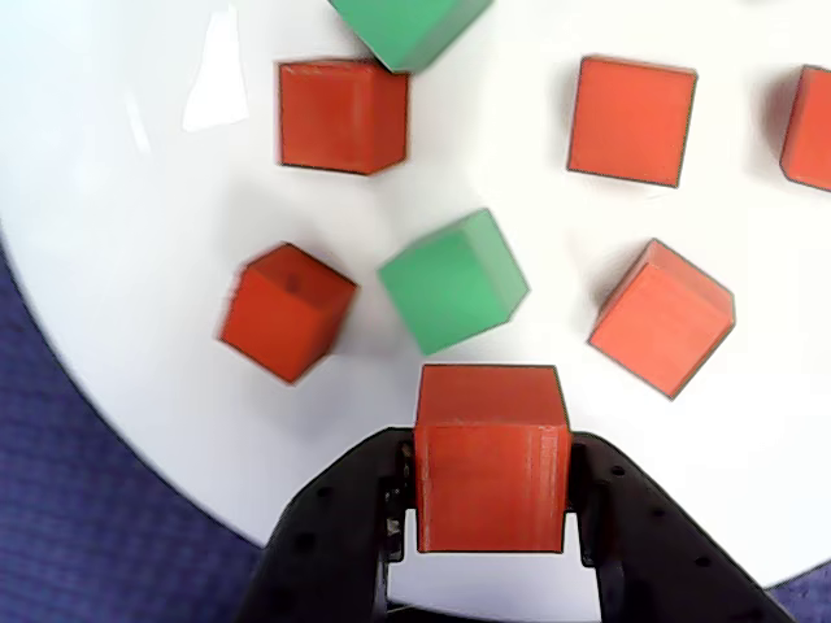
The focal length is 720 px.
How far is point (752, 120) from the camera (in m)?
0.137
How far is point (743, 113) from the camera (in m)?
0.137
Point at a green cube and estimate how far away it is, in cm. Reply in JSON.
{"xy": [457, 284], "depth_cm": 14.7}
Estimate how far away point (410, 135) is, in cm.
16.2
